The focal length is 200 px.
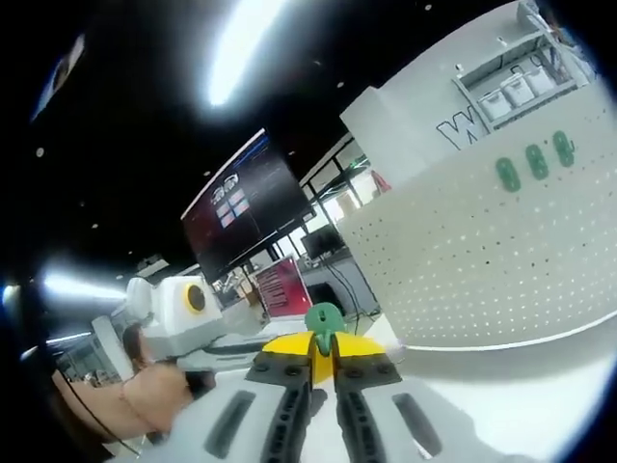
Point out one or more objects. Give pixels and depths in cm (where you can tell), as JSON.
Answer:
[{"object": "board", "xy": [502, 260]}, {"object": "dark screen", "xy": [246, 206], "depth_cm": 66.2}]

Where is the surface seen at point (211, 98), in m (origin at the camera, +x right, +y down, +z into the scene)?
(-0.967, -1.230, 1.310)

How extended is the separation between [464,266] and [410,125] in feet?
8.783

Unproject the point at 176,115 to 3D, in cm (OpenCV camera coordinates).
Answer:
(-138.9, -118.2, 133.9)

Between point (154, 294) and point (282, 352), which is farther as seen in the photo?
point (154, 294)

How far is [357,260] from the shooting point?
0.442 meters

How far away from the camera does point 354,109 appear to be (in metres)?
2.548

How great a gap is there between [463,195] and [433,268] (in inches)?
5.42

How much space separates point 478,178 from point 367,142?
2807 millimetres

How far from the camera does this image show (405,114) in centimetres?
219.9

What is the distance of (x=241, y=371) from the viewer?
0.336 ft

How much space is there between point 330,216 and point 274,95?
133.53 inches

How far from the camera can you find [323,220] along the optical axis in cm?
523.2

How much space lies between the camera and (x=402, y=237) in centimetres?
33.3

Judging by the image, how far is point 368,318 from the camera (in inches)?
95.06

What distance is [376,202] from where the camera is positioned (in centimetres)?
34.4

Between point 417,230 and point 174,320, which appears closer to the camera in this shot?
point 174,320

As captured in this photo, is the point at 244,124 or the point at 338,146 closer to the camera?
the point at 244,124
